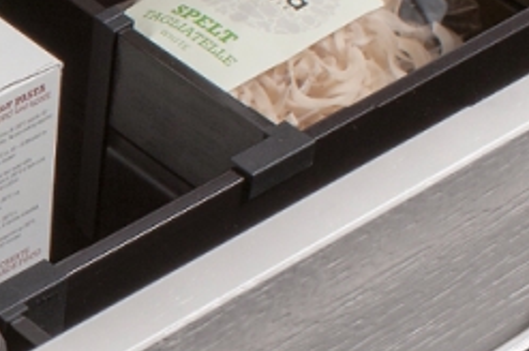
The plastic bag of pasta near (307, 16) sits 1.4 meters from the camera.
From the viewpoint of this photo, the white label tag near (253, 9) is 1.4 meters away.
